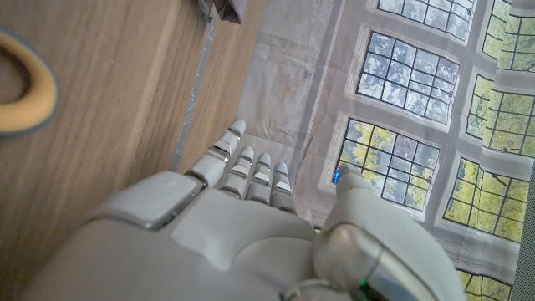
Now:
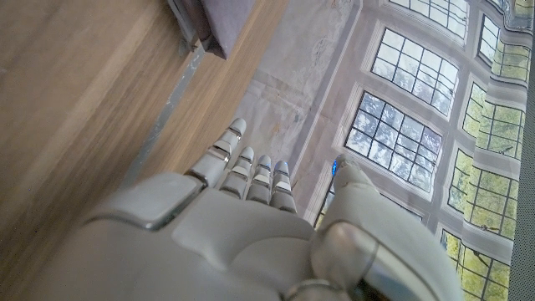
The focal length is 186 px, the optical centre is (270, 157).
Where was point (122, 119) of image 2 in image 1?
[171, 93]
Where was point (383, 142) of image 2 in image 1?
[396, 81]
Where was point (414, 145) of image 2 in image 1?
[429, 79]
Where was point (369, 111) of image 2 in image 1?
[379, 52]
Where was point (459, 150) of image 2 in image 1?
[478, 75]
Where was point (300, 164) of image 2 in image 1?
[314, 118]
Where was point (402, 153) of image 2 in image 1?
[417, 89]
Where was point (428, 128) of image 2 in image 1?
[443, 58]
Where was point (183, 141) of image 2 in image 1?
[211, 111]
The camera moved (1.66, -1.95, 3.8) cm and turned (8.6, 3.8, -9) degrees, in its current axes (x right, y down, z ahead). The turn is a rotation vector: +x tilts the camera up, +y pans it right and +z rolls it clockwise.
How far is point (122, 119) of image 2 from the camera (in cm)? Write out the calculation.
Match in image 1: (171, 93)
Lens distortion: small
With the camera's turn undone = (171, 93) rotated by (-8.6, -3.8, 9) degrees = (169, 106)
Disparity in x = 169 - 122 = 47 px
Pixels from centre = 169 - 270 = -101 px
Depth = (focal length * move right - pixels from centre * move ahead) / disparity = (186 * 1.66 - (-101) * 3.8) / 47 = (308.76 - (-383.8)) / 47 = 692.56 / 47 = 14.7 cm
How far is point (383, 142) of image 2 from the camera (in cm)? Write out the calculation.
Match in image 1: (396, 81)
Lens distortion: small, but non-square pixels can throw off triangulation
Depth ~ 49.4 cm
